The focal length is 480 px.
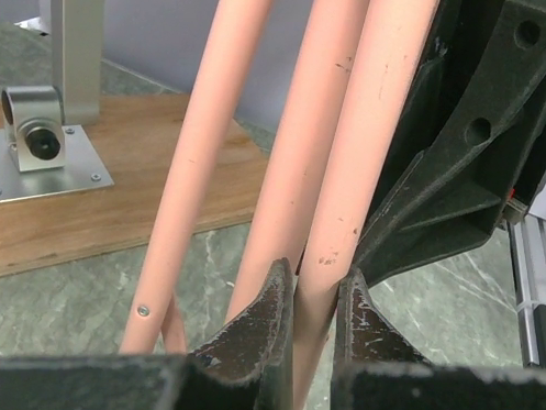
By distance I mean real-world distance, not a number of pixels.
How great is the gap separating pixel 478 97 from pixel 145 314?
0.141m

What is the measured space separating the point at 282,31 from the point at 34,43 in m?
0.306

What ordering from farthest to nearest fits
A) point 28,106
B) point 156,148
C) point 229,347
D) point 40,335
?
1. point 156,148
2. point 28,106
3. point 40,335
4. point 229,347

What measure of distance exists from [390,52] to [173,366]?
0.093 metres

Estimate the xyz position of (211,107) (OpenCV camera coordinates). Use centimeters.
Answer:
(-1.8, -3.0, 15.1)

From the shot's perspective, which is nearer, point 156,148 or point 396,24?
point 396,24

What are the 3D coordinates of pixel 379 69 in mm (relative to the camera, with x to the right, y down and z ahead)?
(25, -32, 109)

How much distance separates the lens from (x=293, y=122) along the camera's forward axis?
13.6cm

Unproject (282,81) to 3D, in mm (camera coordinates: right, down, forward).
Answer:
(16, -163, 640)

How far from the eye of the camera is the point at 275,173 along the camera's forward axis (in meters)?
0.143

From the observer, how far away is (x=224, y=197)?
0.480m

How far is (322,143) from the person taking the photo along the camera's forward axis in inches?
5.36

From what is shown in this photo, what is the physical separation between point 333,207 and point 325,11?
5.2 centimetres

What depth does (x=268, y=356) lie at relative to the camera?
78 mm

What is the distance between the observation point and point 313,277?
12.5 centimetres

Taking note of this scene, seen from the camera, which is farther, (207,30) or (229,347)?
(207,30)

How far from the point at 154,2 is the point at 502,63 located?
58.5cm

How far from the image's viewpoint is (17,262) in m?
0.370

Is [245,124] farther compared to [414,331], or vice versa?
[245,124]

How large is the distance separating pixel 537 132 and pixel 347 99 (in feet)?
0.289

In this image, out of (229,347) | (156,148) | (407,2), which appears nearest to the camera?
(229,347)

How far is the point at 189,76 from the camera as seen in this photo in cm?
67.5

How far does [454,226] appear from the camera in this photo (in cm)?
18.8
